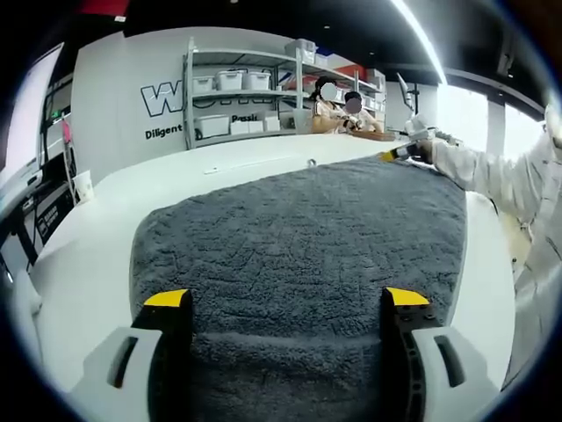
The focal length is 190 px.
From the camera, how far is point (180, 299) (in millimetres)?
87

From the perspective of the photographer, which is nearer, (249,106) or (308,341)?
(308,341)

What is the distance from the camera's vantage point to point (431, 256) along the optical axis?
0.135 metres

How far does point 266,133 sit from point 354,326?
260.9cm

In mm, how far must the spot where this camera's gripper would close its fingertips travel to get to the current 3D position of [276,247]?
42

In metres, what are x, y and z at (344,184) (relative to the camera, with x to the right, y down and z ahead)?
(0.102, -0.045, 0.304)

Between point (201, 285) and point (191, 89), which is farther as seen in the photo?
point (191, 89)

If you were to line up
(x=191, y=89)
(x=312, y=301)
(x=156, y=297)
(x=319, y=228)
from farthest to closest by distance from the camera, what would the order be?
(x=191, y=89) → (x=319, y=228) → (x=312, y=301) → (x=156, y=297)

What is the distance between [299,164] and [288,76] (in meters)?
3.188

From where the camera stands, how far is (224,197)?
0.256 m

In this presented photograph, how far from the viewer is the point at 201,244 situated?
0.162 m

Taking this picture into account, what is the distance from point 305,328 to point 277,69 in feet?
11.329

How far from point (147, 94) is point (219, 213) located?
2.658 meters

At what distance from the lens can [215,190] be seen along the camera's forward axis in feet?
0.925

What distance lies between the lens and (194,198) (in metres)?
0.253

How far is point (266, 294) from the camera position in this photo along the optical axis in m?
0.116

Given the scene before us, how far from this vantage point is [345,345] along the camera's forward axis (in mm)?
79

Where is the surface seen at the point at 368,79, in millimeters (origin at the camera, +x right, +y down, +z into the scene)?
(2376, -3711, 3914)

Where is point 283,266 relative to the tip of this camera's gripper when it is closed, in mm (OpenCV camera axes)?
(1, -7, 16)

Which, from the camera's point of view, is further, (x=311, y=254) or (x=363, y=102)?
(x=363, y=102)

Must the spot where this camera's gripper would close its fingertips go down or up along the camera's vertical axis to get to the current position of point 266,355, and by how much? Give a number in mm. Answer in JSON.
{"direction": "down", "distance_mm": 27}

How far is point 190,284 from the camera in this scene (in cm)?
11.8

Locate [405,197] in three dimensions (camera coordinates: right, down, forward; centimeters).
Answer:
(19.8, -2.1, 25.8)

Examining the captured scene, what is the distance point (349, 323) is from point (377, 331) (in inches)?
0.75

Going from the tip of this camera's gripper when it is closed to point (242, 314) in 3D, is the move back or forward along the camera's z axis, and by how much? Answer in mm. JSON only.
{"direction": "back", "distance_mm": 24}

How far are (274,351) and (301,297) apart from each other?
0.139ft

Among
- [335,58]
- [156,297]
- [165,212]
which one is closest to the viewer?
[156,297]
